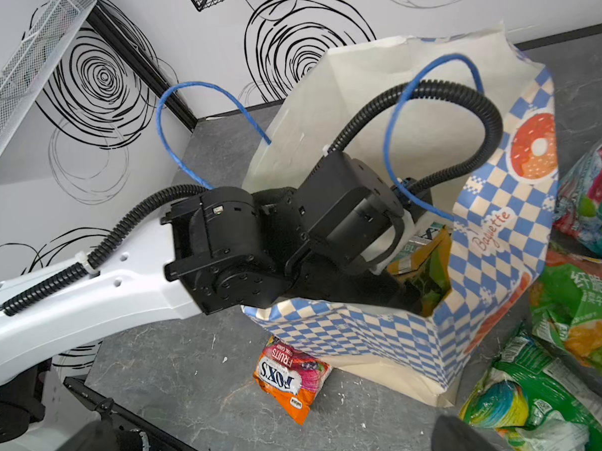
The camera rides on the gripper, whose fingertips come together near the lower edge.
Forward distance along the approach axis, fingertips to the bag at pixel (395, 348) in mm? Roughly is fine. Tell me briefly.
150 mm along the approach axis.

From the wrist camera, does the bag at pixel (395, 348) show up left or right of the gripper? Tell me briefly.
Confirmed: right.

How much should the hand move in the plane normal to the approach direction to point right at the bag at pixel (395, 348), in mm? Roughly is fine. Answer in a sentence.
It's 105 mm right and 113 mm down in the gripper's frame.

